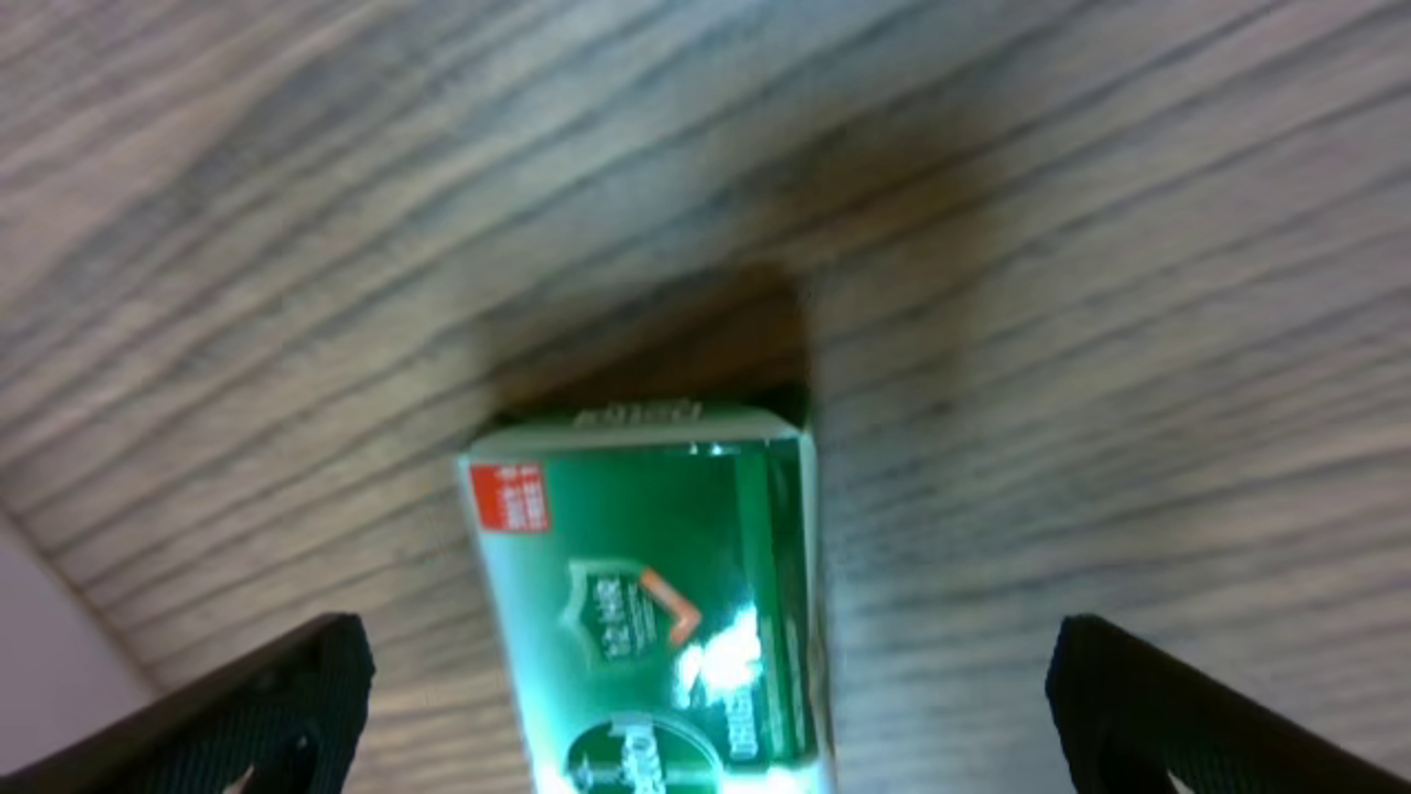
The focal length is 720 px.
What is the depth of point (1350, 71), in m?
0.10
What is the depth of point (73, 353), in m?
0.14
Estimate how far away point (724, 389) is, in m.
0.13
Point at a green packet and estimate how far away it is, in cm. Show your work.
Position in the image: (644, 499)
Edge pixels: (497, 608), (814, 592)
Span in the image = sqrt((814 - 497)**2 + (608 - 592)**2) = 317 px
Actual span ~ 5.1 cm
Depth = focal length * actual span / span in the image = 720 * 5.1 / 317 = 11.6 cm
